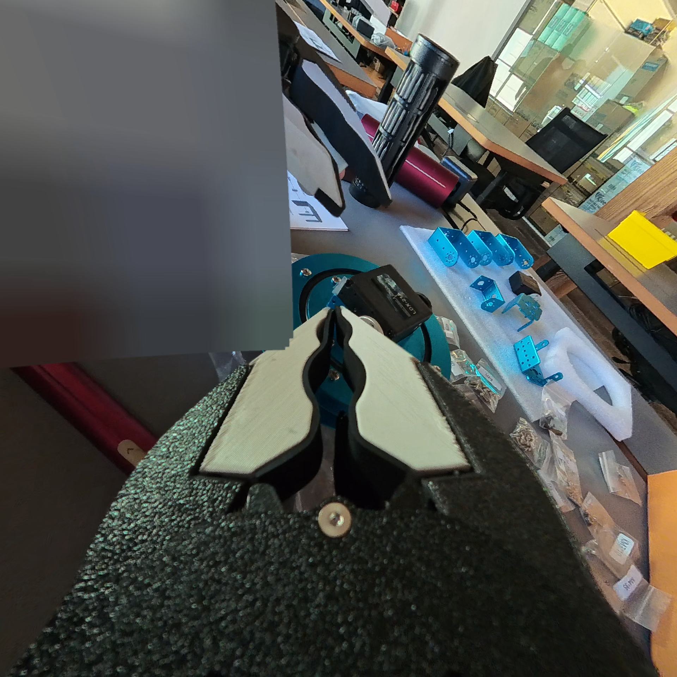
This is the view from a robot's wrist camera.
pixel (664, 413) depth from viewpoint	83.8 in
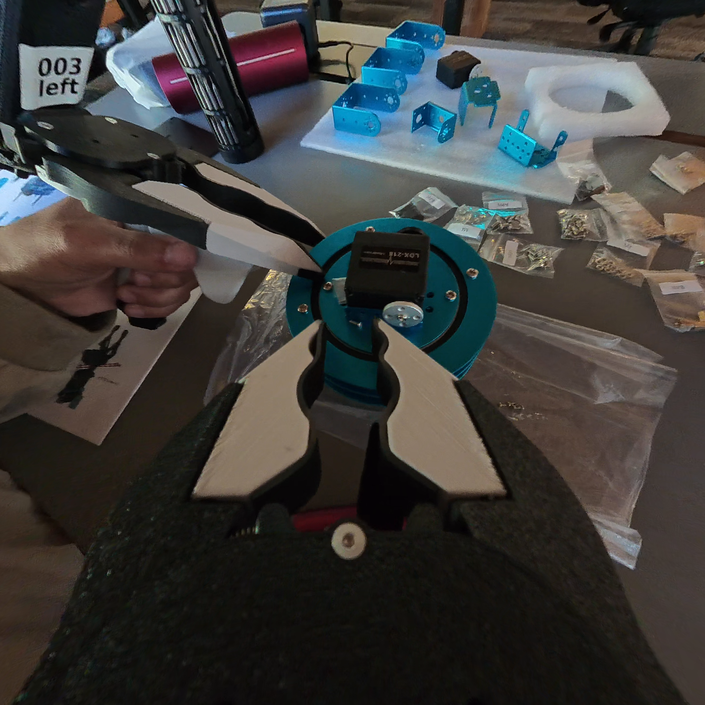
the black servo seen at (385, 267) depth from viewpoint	5.9 in
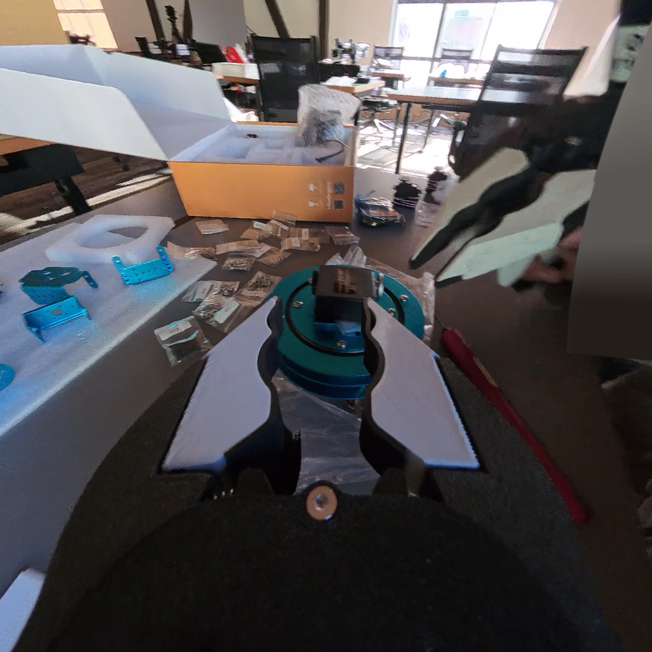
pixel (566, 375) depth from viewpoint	10.3 in
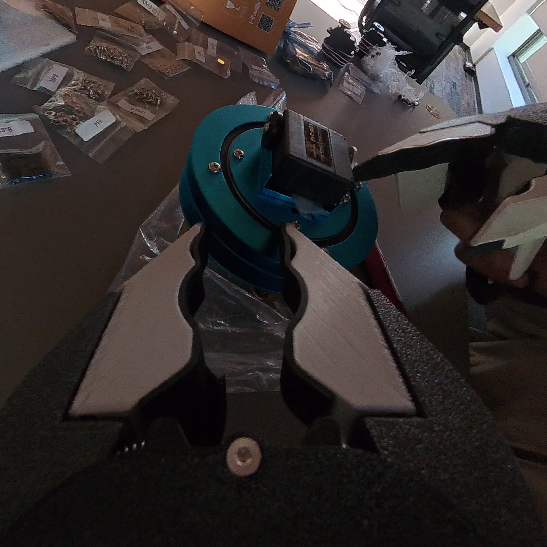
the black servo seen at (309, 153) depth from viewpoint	5.9 in
